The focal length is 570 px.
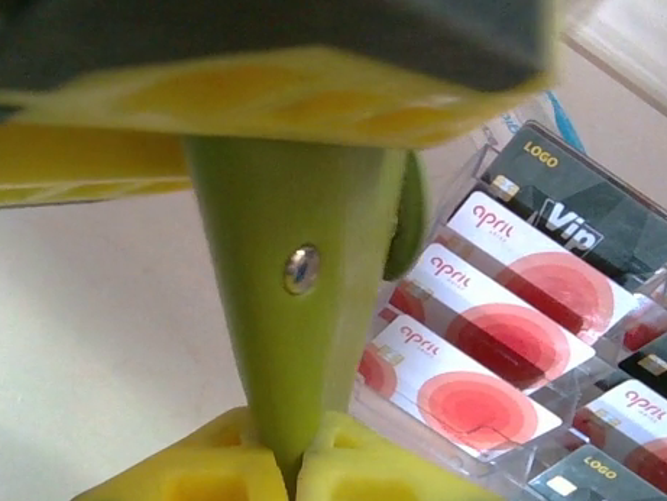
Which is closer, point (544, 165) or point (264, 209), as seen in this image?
point (264, 209)

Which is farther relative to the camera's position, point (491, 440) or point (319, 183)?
point (491, 440)

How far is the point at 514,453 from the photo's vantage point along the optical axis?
0.28 m

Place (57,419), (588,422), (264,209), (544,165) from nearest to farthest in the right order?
(264,209) < (57,419) < (544,165) < (588,422)

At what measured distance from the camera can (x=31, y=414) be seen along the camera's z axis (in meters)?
0.22

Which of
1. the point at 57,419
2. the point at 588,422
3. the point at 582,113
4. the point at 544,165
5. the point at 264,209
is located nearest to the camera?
the point at 264,209

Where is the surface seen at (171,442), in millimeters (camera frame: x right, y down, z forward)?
(-69, 81, 237)

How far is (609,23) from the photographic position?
0.53 meters

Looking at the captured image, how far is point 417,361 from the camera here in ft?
0.87

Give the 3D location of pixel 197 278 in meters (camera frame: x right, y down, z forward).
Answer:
(-0.068, 0.014, 0.277)

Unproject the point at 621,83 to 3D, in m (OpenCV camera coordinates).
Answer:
(0.265, -0.155, 0.546)

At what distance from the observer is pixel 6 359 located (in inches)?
8.83

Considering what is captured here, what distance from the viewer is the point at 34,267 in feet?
0.81

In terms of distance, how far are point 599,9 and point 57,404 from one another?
538 mm

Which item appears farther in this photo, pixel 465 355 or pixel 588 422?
pixel 588 422

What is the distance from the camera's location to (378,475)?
2.89 inches

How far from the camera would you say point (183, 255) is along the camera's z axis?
0.918 feet

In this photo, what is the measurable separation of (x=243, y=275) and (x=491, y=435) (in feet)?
0.80

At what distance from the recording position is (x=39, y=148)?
59mm

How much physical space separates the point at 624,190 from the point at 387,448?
21.0 cm

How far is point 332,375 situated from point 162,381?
18.7 cm

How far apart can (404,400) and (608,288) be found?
105 millimetres
